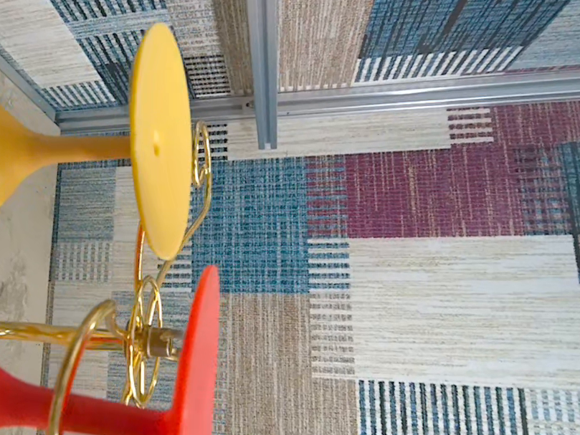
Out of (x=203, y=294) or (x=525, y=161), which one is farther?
(x=525, y=161)

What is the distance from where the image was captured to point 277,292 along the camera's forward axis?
0.797 meters

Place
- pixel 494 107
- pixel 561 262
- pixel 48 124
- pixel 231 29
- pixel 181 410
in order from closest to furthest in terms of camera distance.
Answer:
pixel 181 410 → pixel 231 29 → pixel 48 124 → pixel 561 262 → pixel 494 107

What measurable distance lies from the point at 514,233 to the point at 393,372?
26.1 centimetres

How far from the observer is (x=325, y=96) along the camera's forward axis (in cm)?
84.3

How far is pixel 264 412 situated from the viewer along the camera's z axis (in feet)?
2.476

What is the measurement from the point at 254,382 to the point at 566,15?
609mm

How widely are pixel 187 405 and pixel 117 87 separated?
2.539ft

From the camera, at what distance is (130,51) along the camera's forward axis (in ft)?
2.267

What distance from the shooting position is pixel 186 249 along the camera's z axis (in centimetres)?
81.3

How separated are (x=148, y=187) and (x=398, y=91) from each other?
74.3 centimetres

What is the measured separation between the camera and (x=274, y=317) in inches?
31.01

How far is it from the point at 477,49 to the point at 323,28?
8.77 inches

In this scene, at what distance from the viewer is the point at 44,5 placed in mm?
571

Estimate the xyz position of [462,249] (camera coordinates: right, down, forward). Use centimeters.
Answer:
(24.1, 4.7, 81.4)

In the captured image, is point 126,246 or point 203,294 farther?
point 126,246

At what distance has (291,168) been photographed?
33.18 inches

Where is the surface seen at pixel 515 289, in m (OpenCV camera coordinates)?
(0.306, 0.099, 0.801)

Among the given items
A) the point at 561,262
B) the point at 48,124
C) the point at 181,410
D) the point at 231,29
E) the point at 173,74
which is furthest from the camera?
the point at 561,262

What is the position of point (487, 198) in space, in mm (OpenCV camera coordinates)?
(279, -25, 834)

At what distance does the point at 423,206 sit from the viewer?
2.722ft

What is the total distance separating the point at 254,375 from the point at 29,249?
0.403 m
